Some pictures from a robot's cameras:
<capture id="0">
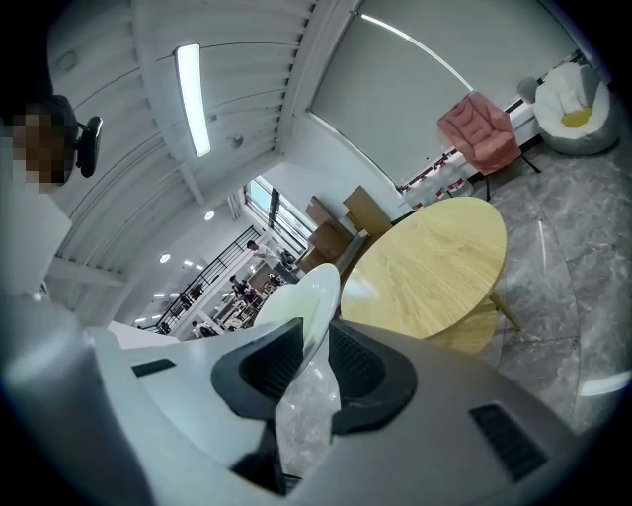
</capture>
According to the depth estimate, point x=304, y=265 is 375 cm from the camera.
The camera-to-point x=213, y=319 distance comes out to 560 cm.
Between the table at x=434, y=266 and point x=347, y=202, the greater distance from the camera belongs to point x=347, y=202.
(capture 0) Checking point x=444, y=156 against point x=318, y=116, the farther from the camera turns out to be point x=318, y=116.
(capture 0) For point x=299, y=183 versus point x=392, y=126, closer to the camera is point x=392, y=126.
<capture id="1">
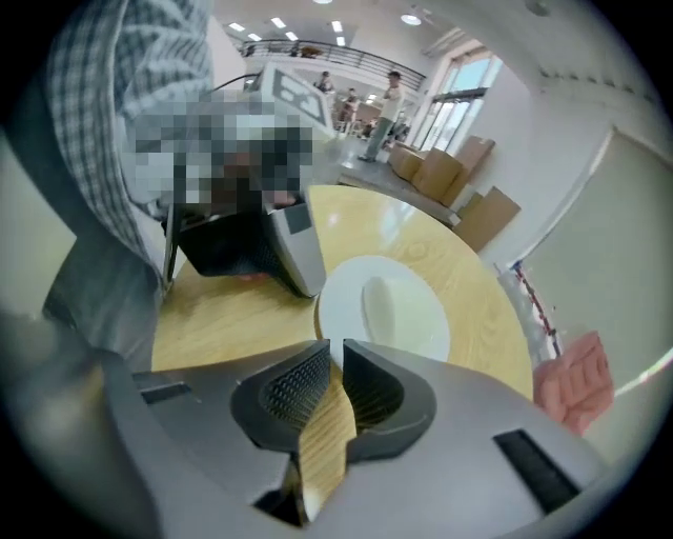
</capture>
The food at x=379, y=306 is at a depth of 16 cm.
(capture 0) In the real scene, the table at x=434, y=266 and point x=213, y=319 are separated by 789 cm, point to point.
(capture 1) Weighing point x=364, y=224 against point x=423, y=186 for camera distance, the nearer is point x=364, y=224.
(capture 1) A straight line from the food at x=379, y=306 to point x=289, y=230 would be 11 cm long.
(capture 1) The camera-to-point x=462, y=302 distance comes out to 21 cm.
